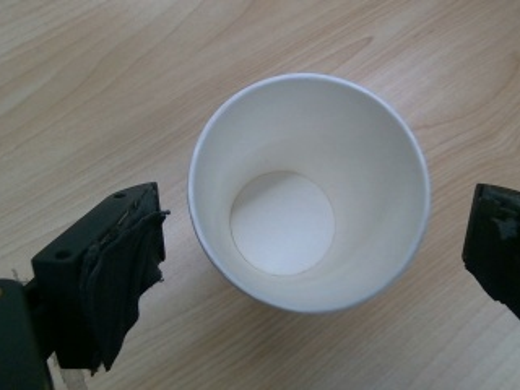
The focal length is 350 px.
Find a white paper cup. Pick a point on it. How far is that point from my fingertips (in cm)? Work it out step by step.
Where the fingertips would meet: at (309, 201), depth ≈ 11.2 cm
White paper cup: at (309, 189), depth ≈ 18.7 cm
Ahead = object depth − fingertip depth = 18.7 − 11.2 = 7.5 cm
Right of the fingertips ≈ 0.7 cm
Down from the fingertips ≈ -0.5 cm
Distance = √(ahead² + right² + down²) = √(7.5² + 0.7² + (-0.5)²) = 7.5 cm
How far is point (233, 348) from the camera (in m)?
0.166
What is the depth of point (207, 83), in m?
0.197
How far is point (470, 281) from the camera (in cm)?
18.4
